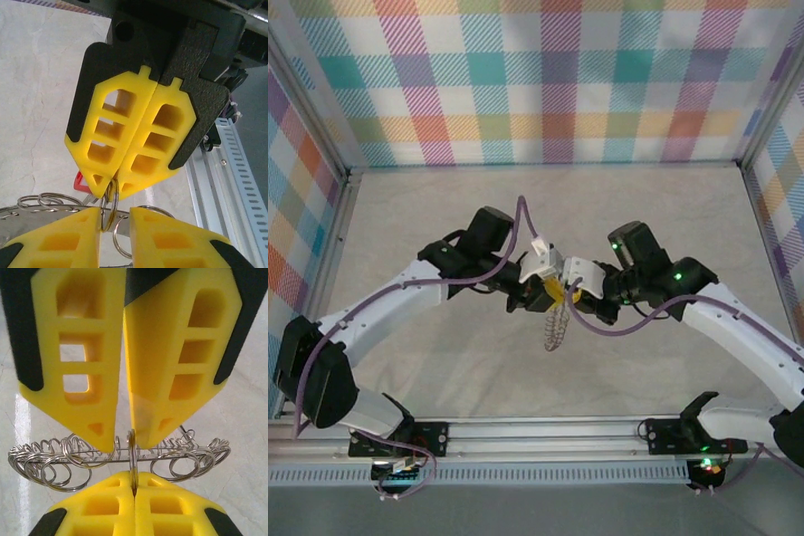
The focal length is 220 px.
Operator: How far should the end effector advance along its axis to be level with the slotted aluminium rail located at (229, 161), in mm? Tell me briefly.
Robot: The slotted aluminium rail located at (229, 161): 260 millimeters.
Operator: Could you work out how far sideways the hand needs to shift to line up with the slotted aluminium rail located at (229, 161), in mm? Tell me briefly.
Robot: Roughly 206 millimeters right.
